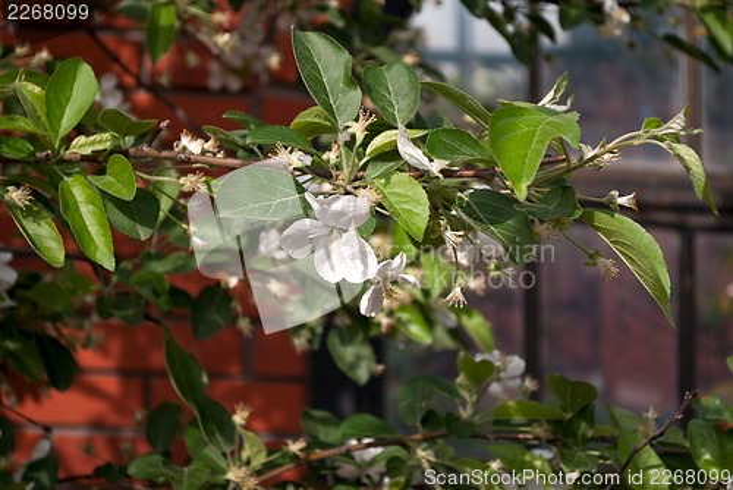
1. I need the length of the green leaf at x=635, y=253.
0.061 meters
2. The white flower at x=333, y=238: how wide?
0.046 meters
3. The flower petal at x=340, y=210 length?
0.026 meters
